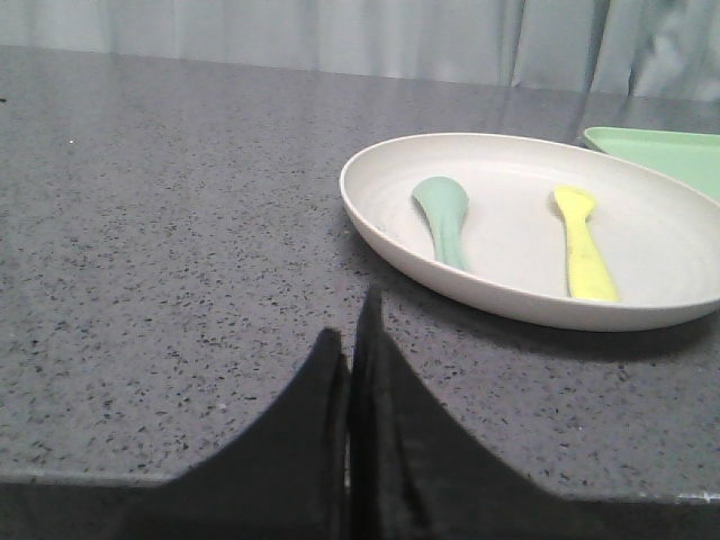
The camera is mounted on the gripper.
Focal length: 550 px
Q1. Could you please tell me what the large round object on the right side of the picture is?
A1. A white plate or shallow bowl

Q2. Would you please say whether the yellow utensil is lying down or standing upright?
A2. The yellow utensil is lying down.

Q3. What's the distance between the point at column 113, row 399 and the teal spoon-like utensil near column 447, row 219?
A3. Close to 19.9 cm.

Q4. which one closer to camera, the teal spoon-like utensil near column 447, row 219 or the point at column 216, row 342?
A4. That's the point at column 216, row 342.

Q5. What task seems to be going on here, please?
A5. Possibly sorting or clearing tableware

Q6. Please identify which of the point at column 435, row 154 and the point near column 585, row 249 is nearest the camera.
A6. The point near column 585, row 249 is closest.

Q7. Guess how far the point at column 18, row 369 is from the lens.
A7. Roughly 20.3 cm.

